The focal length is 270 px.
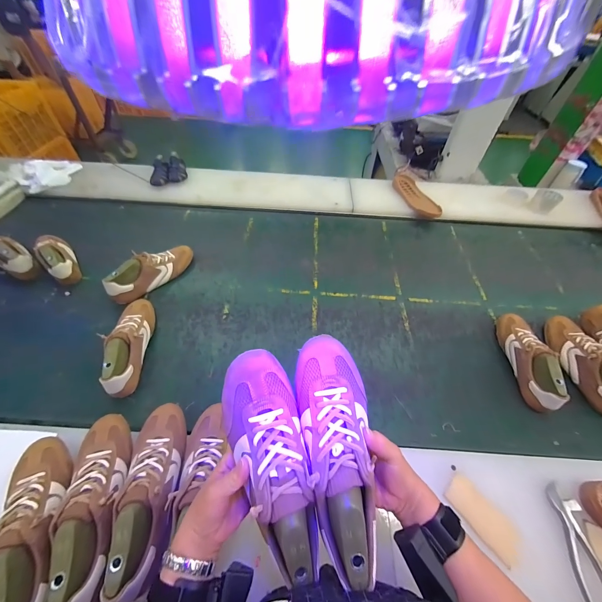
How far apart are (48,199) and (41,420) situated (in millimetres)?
937

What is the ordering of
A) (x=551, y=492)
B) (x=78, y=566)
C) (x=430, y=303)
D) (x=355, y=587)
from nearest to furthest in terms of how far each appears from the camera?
(x=355, y=587) → (x=78, y=566) → (x=551, y=492) → (x=430, y=303)

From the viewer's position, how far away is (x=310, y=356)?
355 millimetres

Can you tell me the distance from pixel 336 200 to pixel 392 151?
2.409ft

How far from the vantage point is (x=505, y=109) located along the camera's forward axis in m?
1.04

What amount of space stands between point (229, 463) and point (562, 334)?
92.7cm

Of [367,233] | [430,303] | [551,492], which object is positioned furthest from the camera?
[367,233]

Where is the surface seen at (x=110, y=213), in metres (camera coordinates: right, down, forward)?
(-0.753, -0.344, 1.075)

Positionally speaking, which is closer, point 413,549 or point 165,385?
point 413,549

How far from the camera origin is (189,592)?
0.29 metres

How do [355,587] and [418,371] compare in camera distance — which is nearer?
[355,587]

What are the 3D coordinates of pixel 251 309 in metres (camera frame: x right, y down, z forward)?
(-0.149, 0.025, 0.814)

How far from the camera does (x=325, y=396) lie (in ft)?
1.11

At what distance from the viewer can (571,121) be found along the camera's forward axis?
1.33 m

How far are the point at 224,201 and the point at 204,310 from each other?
1.878 ft

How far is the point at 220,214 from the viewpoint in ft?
3.65

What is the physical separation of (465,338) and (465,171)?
88.3cm

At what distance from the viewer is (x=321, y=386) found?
0.34 metres

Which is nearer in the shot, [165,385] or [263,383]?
[263,383]

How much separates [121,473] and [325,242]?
0.85 m

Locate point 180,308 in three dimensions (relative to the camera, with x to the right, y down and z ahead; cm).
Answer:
(-35.7, 2.3, 80.8)

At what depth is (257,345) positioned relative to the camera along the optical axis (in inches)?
29.13

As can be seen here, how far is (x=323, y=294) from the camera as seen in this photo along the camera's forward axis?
2.828 feet
